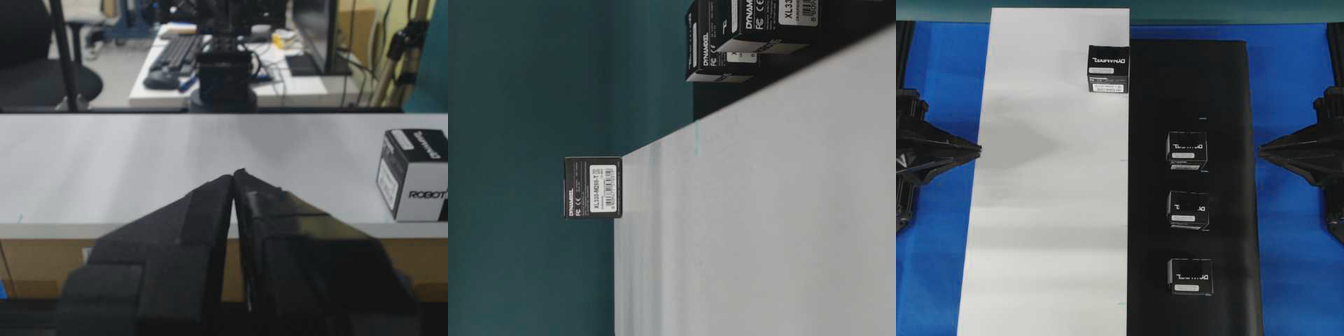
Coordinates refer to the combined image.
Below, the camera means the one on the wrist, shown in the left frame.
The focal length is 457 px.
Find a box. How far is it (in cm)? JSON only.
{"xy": [414, 174], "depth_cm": 34.6}
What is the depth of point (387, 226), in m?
0.37
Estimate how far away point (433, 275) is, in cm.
41.9
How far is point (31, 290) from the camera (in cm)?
42.5
